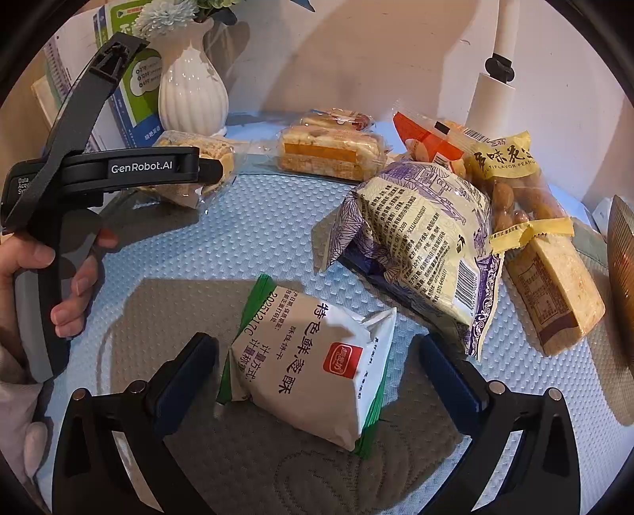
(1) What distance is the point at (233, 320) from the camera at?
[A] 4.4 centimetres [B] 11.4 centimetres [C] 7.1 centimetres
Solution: B
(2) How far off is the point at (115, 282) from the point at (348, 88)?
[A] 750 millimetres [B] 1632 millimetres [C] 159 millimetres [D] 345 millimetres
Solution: D
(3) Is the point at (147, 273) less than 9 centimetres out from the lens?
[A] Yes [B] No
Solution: B
